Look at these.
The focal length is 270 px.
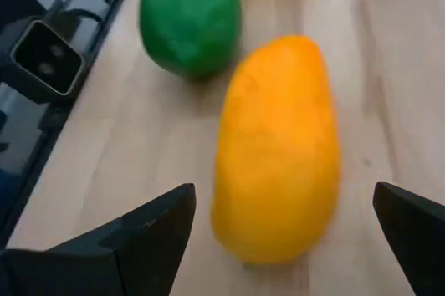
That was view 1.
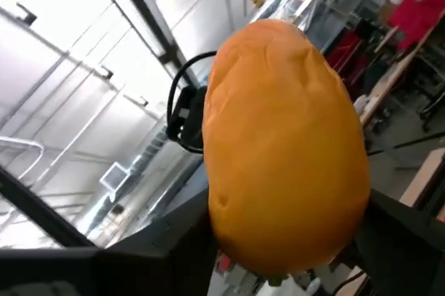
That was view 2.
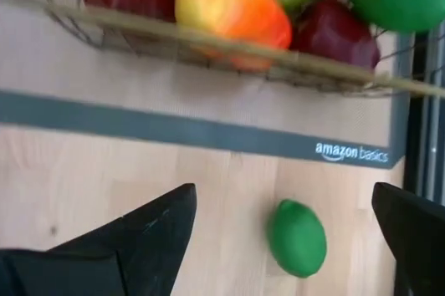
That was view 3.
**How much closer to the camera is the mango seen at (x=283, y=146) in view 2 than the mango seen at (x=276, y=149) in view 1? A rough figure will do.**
3 cm

